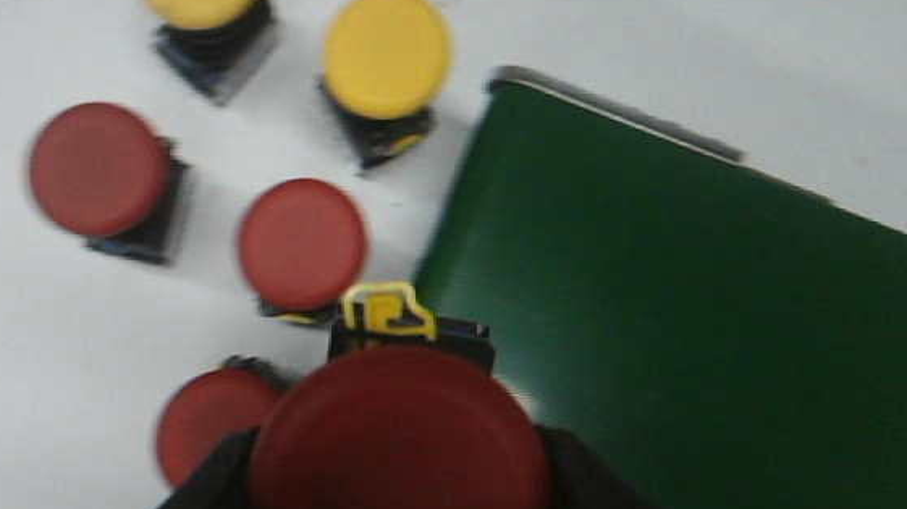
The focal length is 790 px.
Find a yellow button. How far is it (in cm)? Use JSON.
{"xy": [387, 42], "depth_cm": 23.2}
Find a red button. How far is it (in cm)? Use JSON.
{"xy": [101, 167], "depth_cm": 22.4}
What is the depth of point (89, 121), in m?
0.225
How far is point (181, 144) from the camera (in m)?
0.301
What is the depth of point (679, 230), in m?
0.242
